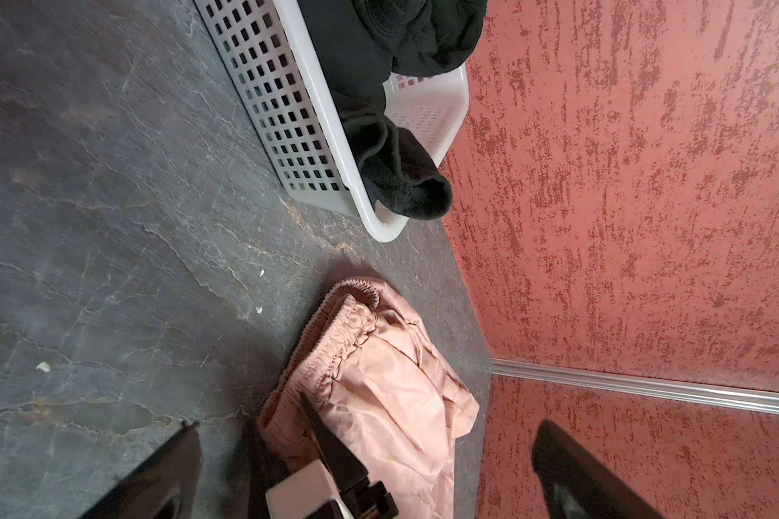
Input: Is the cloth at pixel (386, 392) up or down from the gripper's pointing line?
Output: down
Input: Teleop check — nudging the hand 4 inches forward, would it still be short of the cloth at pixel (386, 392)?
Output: yes
